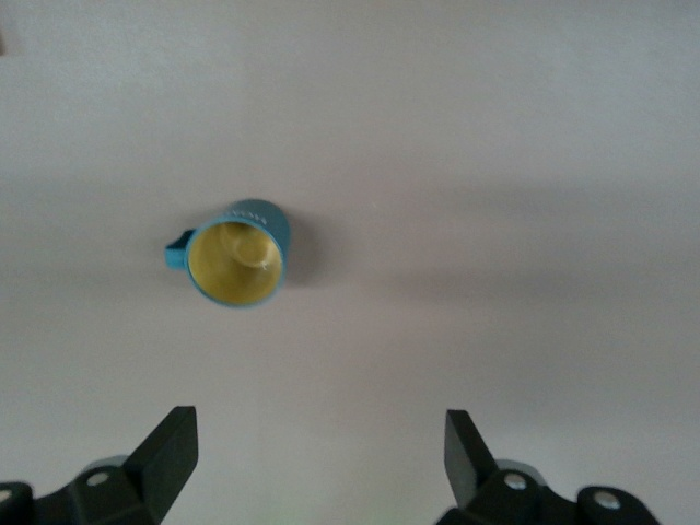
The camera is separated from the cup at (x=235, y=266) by 17.5 in.
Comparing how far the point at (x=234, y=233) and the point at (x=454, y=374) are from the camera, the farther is the point at (x=454, y=374).
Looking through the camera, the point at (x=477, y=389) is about 20.4 in away.
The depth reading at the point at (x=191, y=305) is 18.5 in.
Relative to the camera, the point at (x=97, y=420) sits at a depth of 20.5 in.
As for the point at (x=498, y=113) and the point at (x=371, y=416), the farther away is the point at (x=371, y=416).
